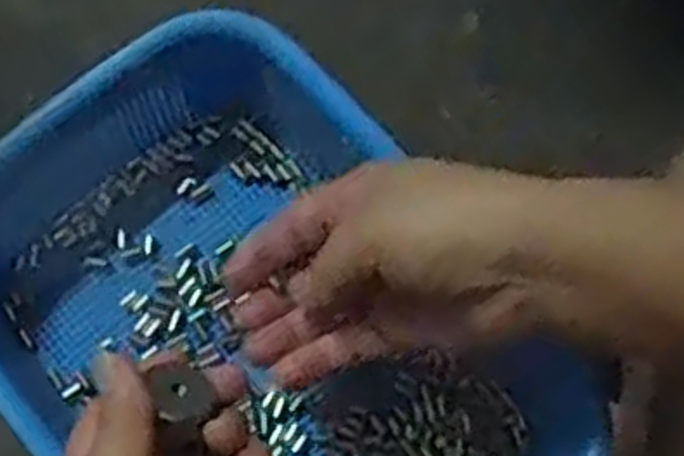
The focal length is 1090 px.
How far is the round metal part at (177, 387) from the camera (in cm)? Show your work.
Edges: (149, 391), (217, 391)
Actual span ~ 2.6 cm
Apparent span = 217 - 149 = 68 px
Distance = focal length * actual span / apparent span = 1090 * 2.6 / 68 = 41.7 cm
